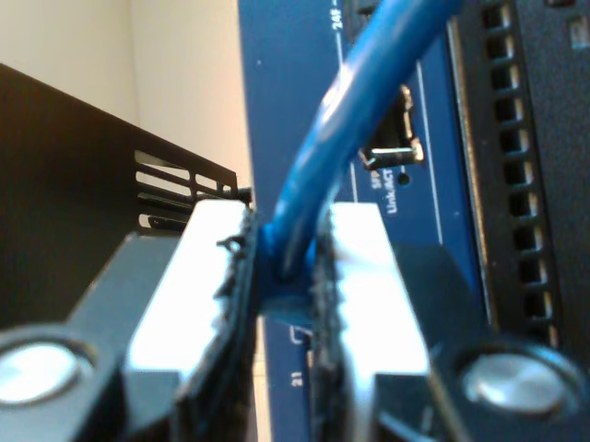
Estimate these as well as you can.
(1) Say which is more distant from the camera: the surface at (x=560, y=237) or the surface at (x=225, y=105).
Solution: The surface at (x=225, y=105).
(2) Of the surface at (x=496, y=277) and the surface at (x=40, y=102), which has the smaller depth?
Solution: The surface at (x=496, y=277).
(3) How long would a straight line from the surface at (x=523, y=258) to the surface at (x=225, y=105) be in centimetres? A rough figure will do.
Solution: 289 centimeters.
